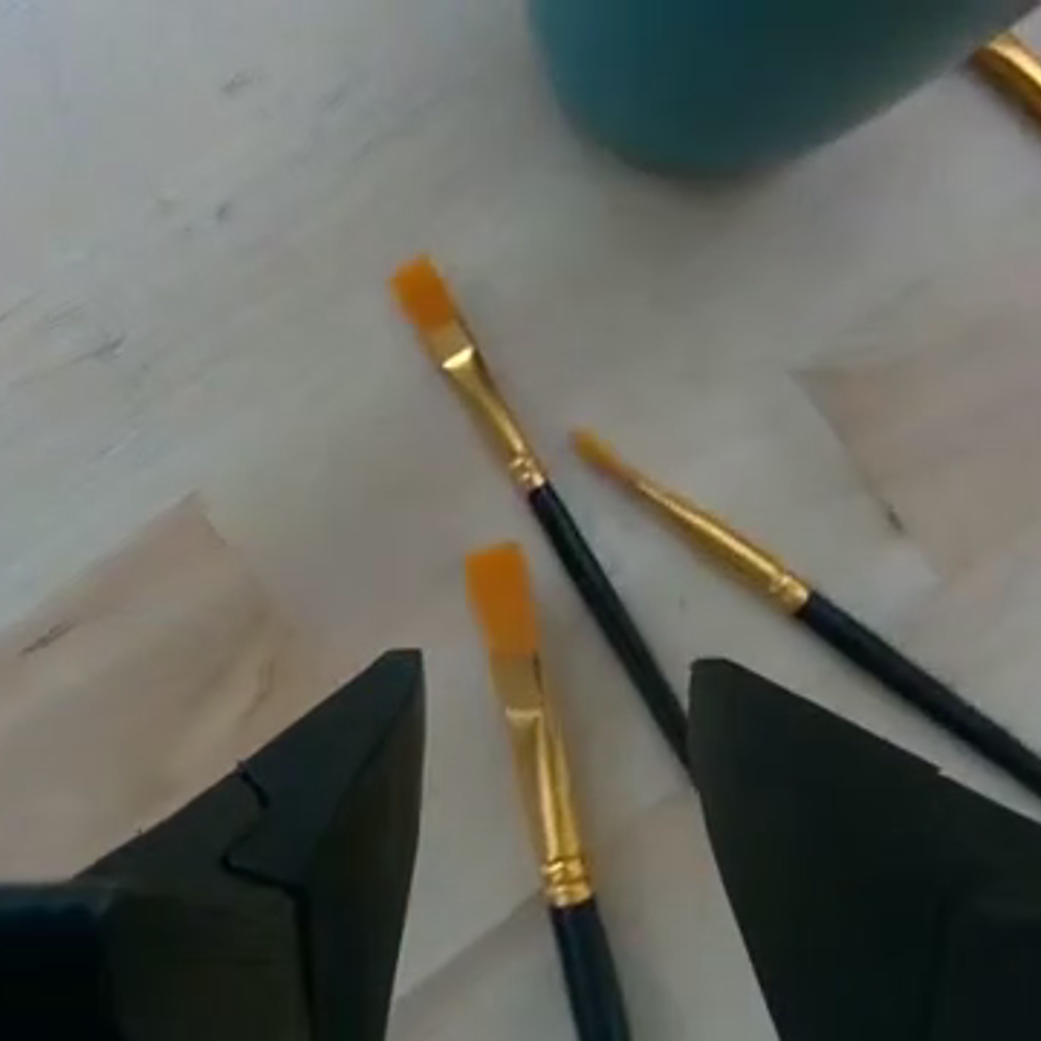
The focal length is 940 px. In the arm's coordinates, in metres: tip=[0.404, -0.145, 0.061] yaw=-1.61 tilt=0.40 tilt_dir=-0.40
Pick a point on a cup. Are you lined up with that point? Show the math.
Cup: at (712, 85)
Spot straight below the gripper: (496, 653)
Offset right in the image: about 0.022 m
Offset up in the image: about 0.077 m
Image right, in the arm's axes = (cos(yaw), sin(yaw)) = (cos(-1.61), sin(-1.61)) = (-0.039, -0.999)
Image up, in the arm's axes = (-sin(yaw), cos(yaw)) = (0.999, -0.039)
Move = offset right * image right + offset up * image up = 0.022 * (-0.039, -0.999) + 0.077 * (0.999, -0.039) = (0.076, -0.025) m
Goal = tip + move = (0.404, -0.145) + (0.076, -0.025) = (0.480, -0.170) m
Length of the move = sqrt(0.076^2 + (-0.025)^2) = 0.080 m
Lined up (within 0.02 m)? 0.080 >= 0.02, so no
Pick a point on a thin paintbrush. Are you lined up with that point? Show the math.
Thin paintbrush: at (1007, 62)
Spot straight below the gripper: (496, 653)
Offset right in the image: about 0.087 m
Offset up in the image: about 0.100 m
Image right, in the arm's axes = (cos(yaw), sin(yaw)) = (cos(-1.61), sin(-1.61)) = (-0.039, -0.999)
Image up, in the arm's axes = (-sin(yaw), cos(yaw)) = (0.999, -0.039)
Move = offset right * image right + offset up * image up = 0.087 * (-0.039, -0.999) + 0.100 * (0.999, -0.039) = (0.097, -0.091) m
Goal = tip + move = (0.404, -0.145) + (0.097, -0.091) = (0.501, -0.236) m
Length of the move = sqrt(0.097^2 + (-0.091)^2) = 0.133 m
Lined up (within 0.02 m)? 0.133 >= 0.02, so no
